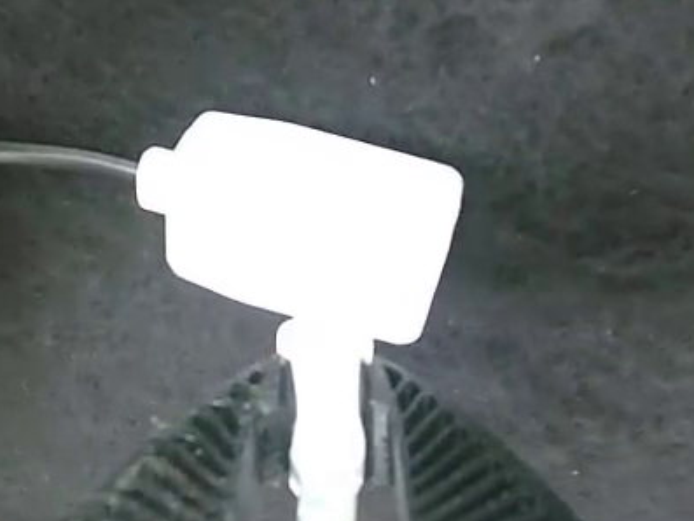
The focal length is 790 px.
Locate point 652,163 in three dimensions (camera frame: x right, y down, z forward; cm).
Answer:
(5.1, -1.6, 13.2)

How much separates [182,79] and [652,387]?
0.11m

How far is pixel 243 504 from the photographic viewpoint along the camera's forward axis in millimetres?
99

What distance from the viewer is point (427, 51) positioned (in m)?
0.13

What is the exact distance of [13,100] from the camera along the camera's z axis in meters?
0.14

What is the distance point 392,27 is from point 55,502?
177 millimetres

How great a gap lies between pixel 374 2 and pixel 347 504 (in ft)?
0.25

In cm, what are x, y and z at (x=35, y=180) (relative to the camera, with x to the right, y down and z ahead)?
(-6.0, -1.5, 15.6)

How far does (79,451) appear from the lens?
0.21 metres

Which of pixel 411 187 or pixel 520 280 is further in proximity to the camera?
pixel 520 280

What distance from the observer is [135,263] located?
16.6cm

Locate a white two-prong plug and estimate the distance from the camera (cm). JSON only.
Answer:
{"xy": [326, 458], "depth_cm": 12.1}

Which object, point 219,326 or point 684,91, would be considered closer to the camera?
point 684,91

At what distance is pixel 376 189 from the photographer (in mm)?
125

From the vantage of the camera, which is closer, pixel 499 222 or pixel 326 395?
pixel 326 395

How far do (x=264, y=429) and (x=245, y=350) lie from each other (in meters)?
0.06

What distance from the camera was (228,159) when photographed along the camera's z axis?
131 millimetres

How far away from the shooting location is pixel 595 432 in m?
0.18

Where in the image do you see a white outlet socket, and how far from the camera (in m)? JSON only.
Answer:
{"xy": [303, 231], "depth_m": 0.129}
